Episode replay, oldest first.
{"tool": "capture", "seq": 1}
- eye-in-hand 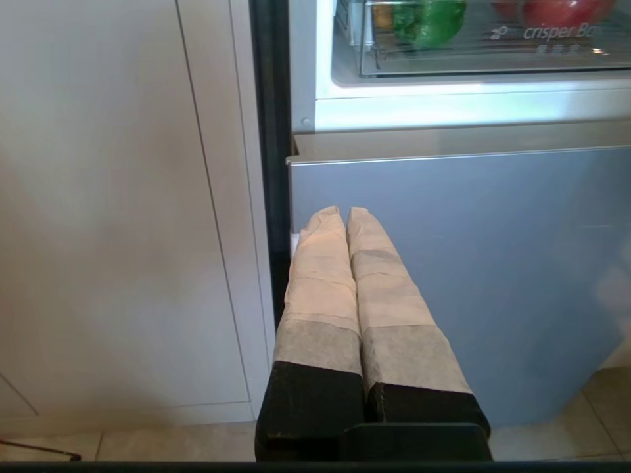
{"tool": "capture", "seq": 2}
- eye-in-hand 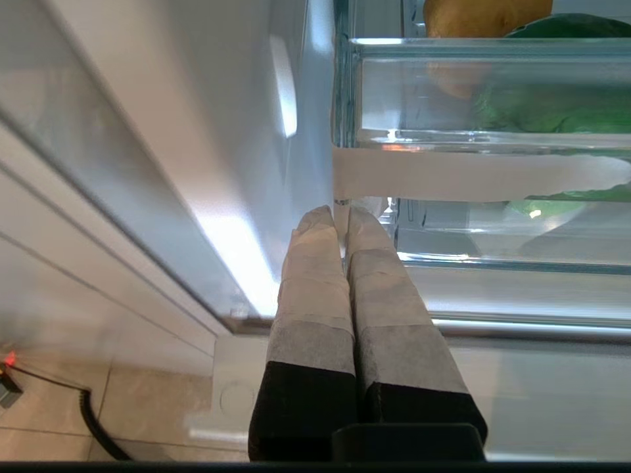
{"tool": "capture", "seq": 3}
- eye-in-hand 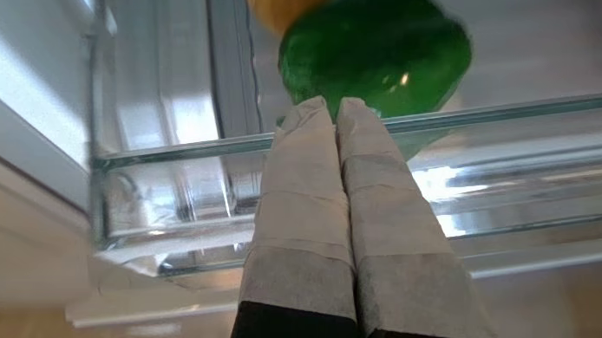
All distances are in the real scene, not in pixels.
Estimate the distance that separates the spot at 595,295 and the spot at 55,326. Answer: 991 millimeters
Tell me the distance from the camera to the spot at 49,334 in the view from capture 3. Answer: 1022 millimeters
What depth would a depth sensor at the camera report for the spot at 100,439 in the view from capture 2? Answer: 848 millimeters
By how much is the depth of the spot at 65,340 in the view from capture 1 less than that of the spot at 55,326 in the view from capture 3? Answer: 304 millimeters
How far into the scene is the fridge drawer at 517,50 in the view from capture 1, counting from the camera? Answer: 509 millimeters
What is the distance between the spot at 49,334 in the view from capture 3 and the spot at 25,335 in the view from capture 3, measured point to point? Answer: 42 millimeters
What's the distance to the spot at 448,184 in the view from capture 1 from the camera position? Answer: 488 millimeters
